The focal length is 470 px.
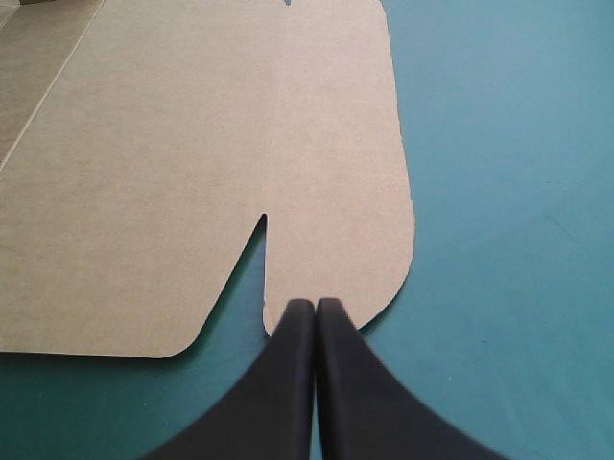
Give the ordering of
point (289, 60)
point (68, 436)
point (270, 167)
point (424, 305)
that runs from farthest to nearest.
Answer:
point (289, 60) → point (270, 167) → point (424, 305) → point (68, 436)

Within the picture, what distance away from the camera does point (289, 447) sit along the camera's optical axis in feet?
0.201

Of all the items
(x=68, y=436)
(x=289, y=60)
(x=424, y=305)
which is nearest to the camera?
(x=68, y=436)

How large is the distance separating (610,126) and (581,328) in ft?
0.653

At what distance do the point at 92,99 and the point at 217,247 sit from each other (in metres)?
0.177

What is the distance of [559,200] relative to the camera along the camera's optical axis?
1.098 feet

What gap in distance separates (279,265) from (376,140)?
13.5 centimetres

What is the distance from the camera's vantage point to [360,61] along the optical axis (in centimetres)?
42.8

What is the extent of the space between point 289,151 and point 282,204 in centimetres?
5.1

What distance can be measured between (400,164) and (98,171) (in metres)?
0.213

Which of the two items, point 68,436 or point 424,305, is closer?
point 68,436

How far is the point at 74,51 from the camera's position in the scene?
1.356 ft

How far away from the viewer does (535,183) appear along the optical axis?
344 millimetres

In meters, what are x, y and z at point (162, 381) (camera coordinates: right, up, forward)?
(-0.073, -0.089, 0.242)

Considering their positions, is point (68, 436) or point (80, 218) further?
point (80, 218)

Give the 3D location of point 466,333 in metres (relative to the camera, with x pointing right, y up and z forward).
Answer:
(0.090, -0.071, 0.268)

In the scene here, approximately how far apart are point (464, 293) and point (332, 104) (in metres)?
0.186

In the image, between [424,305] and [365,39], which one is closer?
[424,305]

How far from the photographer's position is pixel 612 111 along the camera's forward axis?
0.401 meters

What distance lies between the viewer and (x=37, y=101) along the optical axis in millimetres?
371

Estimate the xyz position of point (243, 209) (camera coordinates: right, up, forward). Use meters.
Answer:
(-0.042, -0.001, 0.314)

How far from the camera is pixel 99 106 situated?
370 millimetres

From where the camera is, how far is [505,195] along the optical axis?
335mm
